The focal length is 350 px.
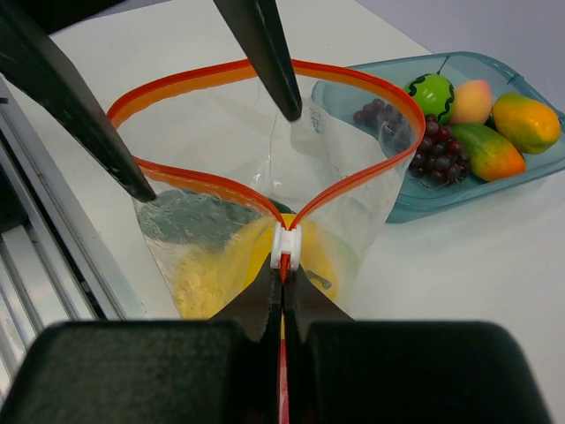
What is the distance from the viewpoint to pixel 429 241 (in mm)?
454

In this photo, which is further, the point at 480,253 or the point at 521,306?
the point at 480,253

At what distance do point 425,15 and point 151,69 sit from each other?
21.18 inches

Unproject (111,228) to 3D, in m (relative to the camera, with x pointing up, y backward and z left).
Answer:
(-0.014, -0.400, 0.203)

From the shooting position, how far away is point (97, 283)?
0.36 meters

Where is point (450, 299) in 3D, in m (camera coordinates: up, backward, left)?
(-0.100, -0.413, -0.198)

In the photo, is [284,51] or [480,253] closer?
[284,51]

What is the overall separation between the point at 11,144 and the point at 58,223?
15.1cm

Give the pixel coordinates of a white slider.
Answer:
(284, 246)

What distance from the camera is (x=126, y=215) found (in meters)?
0.41

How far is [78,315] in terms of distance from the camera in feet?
1.13

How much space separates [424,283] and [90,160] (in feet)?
1.48

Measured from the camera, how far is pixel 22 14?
9.6cm

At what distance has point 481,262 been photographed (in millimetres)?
447

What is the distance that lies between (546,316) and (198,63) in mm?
628

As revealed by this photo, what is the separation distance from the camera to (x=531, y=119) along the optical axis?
477 mm

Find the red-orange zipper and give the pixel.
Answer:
(222, 181)

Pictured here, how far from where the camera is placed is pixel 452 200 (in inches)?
15.22

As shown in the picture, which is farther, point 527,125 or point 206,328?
point 527,125
